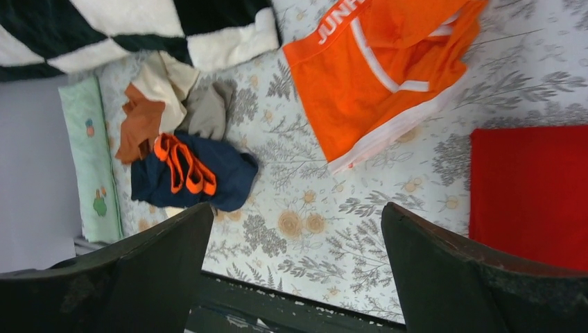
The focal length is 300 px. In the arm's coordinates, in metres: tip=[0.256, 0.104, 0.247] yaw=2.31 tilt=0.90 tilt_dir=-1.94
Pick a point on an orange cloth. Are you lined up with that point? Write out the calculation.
Orange cloth: at (372, 88)
Spot straight below the gripper: (397, 167)
Error right in the image: about -0.030 m
Error up in the image: about 0.095 m
Image right, in the arm's axes = (cos(yaw), sin(yaw)) = (cos(2.31), sin(2.31)) = (-0.674, 0.739)
Image up, in the arm's axes = (-sin(yaw), cos(yaw)) = (-0.739, -0.674)
Move = error right * image right + error up * image up = -0.030 * (-0.674, 0.739) + 0.095 * (-0.739, -0.674) = (-0.050, -0.086) m
Goal = tip + move = (0.256, 0.104) + (-0.050, -0.086) = (0.206, 0.018) m
Length of the move = sqrt((-0.050)^2 + (-0.086)^2) = 0.099 m
Lined up (within 0.02 m)? 0.099 >= 0.02, so no
